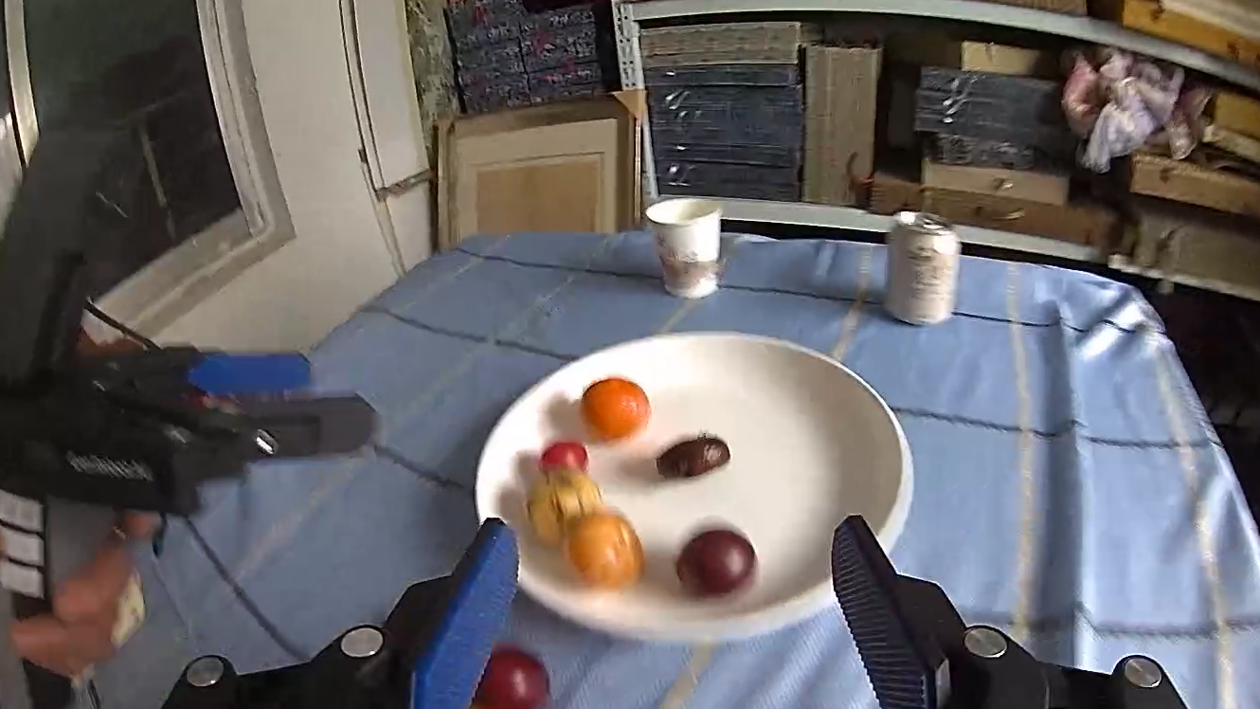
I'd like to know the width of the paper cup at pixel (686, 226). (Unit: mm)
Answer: 61 mm.
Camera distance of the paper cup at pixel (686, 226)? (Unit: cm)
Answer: 53 cm.
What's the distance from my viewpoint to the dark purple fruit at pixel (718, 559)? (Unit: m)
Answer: 0.27 m.
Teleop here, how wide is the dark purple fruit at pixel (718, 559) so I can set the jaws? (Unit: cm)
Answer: 4 cm.
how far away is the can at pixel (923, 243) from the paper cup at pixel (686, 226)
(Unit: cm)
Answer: 21 cm.
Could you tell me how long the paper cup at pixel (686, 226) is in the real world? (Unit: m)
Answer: 0.10 m.
